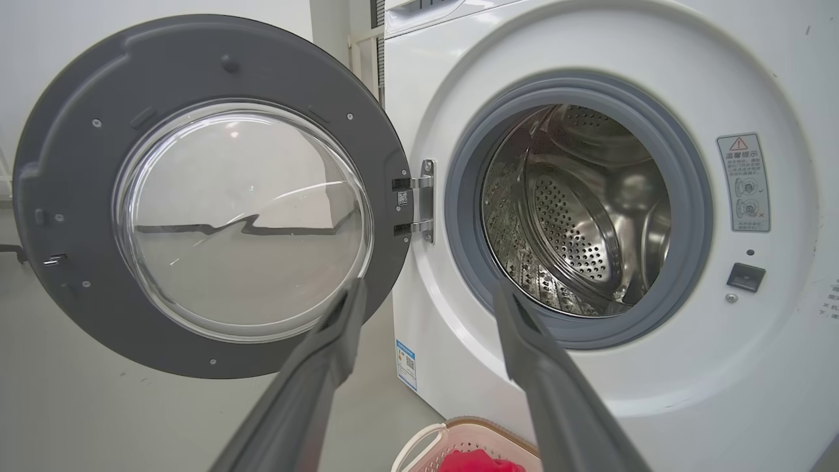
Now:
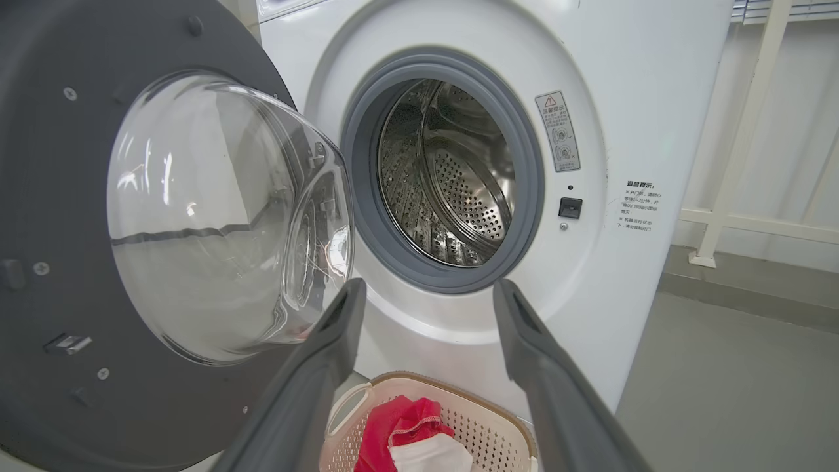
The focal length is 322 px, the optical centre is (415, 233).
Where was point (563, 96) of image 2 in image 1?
[759, 139]
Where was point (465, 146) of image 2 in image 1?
[575, 175]
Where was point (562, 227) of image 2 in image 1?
[729, 298]
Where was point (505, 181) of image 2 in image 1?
[619, 217]
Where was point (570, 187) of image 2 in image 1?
[750, 252]
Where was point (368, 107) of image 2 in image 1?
[490, 130]
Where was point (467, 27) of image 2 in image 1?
[636, 50]
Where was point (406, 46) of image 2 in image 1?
[551, 68]
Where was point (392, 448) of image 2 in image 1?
out of view
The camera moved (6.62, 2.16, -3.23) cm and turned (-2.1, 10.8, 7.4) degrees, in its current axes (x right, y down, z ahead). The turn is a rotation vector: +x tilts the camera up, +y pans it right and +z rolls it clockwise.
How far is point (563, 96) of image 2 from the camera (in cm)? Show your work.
In image 1: (759, 139)
Lens distortion: too large to triangulate
Depth ≈ 31.7 cm
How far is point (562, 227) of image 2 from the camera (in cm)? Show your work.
In image 1: (729, 298)
Lens distortion: too large to triangulate
Depth ≈ 36.2 cm
